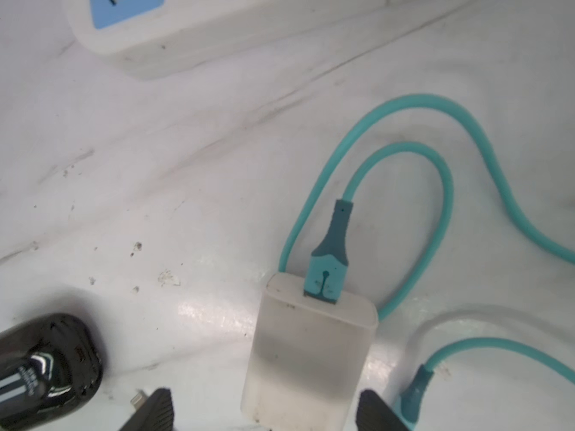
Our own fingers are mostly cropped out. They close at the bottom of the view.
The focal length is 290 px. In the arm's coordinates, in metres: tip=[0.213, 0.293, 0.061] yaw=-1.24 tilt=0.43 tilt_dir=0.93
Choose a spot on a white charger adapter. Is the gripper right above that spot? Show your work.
White charger adapter: pixel (313, 335)
Going straight down, the gripper lands at: (276, 384)
Error right in the picture: about 0.013 m
Error up in the picture: about 0.020 m
Picture right, in the arm's axes = (cos(yaw), sin(yaw)) = (cos(-1.24), sin(-1.24)) = (0.325, -0.946)
Picture up, in the arm's axes = (-sin(yaw), cos(yaw)) = (0.946, 0.325)
Move = error right * picture right + error up * picture up = 0.013 * (0.325, -0.946) + 0.020 * (0.946, 0.325) = (0.023, -0.006) m
New position = tip + move = (0.213, 0.293) + (0.023, -0.006) = (0.236, 0.287) m
Distance to move = sqrt(0.023^2 + (-0.006)^2) = 0.024 m
Lined up (within 0.02 m)? 0.024 >= 0.02, so no
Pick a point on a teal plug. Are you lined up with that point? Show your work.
Teal plug: pixel (330, 262)
Going straight down, the gripper lands at: (276, 384)
Error right in the picture: about 0.018 m
Error up in the picture: about 0.044 m
Picture right, in the arm's axes = (cos(yaw), sin(yaw)) = (cos(-1.24), sin(-1.24)) = (0.325, -0.946)
Picture up, in the arm's axes = (-sin(yaw), cos(yaw)) = (0.946, 0.325)
Move = error right * picture right + error up * picture up = 0.018 * (0.325, -0.946) + 0.044 * (0.946, 0.325) = (0.047, -0.003) m
New position = tip + move = (0.213, 0.293) + (0.047, -0.003) = (0.260, 0.290) m
Distance to move = sqrt(0.047^2 + (-0.003)^2) = 0.047 m
Lined up (within 0.02 m)? 0.047 >= 0.02, so no
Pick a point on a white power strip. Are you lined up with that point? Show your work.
White power strip: pixel (155, 38)
Going straight down, the gripper lands at: (276, 384)
Error right in the picture: about -0.051 m
Error up in the picture: about 0.124 m
Picture right, in the arm's axes = (cos(yaw), sin(yaw)) = (cos(-1.24), sin(-1.24)) = (0.325, -0.946)
Picture up, in the arm's axes = (-sin(yaw), cos(yaw)) = (0.946, 0.325)
Move = error right * picture right + error up * picture up = -0.051 * (0.325, -0.946) + 0.124 * (0.946, 0.325) = (0.101, 0.089) m
New position = tip + move = (0.213, 0.293) + (0.101, 0.089) = (0.314, 0.382) m
Distance to move = sqrt(0.101^2 + 0.089^2) = 0.135 m
Lined up (within 0.02 m)? 0.135 >= 0.02, so no
